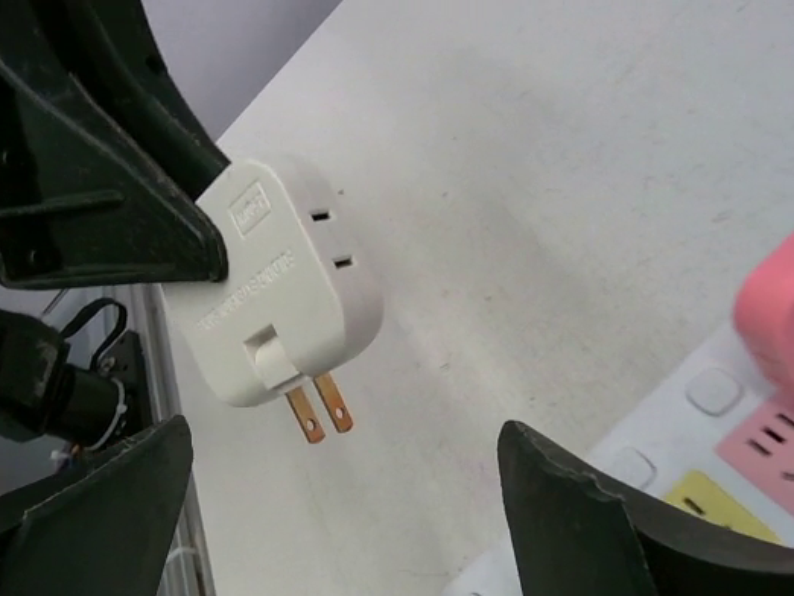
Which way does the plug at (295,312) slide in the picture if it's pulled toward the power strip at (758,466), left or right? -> right
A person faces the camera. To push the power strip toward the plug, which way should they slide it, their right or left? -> right
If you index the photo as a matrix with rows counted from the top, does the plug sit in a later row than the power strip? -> no
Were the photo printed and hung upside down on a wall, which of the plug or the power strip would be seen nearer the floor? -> the plug
